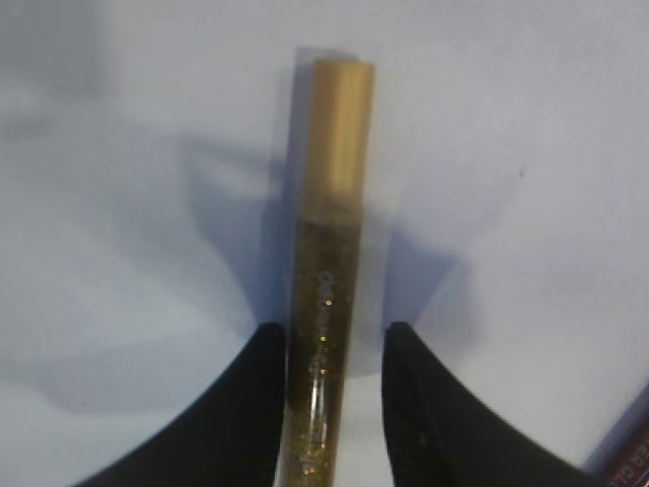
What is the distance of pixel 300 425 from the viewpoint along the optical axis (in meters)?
0.112

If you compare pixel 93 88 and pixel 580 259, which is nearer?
pixel 93 88

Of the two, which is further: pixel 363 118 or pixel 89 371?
pixel 89 371

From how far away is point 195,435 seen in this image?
73mm

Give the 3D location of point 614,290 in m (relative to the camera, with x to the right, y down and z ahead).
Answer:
(0.071, 0.016, 0.123)

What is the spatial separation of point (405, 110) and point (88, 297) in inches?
3.25

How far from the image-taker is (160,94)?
101 millimetres

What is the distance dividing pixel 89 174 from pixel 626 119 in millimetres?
115

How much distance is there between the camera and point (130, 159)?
105 millimetres

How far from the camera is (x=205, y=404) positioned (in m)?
0.083

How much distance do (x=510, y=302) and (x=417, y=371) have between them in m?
0.042

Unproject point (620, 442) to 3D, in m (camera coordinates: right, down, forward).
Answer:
(0.082, 0.060, 0.140)

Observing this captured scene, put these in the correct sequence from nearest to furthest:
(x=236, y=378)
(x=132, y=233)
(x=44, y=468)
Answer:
(x=236, y=378), (x=132, y=233), (x=44, y=468)

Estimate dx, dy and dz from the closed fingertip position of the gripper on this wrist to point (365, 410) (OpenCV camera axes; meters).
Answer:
(0.008, 0.017, 0.011)

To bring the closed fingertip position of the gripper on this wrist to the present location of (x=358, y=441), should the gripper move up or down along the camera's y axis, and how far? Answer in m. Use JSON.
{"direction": "down", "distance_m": 0.026}

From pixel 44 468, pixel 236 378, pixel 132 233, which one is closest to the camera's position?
pixel 236 378

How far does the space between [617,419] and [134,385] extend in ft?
0.423

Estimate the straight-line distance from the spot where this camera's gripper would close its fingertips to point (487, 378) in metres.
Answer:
0.042

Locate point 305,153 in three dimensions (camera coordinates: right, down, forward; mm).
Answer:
(-4, -15, 104)

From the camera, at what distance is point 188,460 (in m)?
0.067

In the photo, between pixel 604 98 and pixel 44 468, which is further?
pixel 44 468

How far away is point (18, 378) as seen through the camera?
0.121 metres

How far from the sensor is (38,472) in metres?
0.132

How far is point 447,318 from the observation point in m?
0.123

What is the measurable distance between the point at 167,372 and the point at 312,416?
0.039m

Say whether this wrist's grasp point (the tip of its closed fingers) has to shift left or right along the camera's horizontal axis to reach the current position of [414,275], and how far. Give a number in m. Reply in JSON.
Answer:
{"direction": "right", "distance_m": 0.019}

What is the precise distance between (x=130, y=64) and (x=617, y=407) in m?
0.148
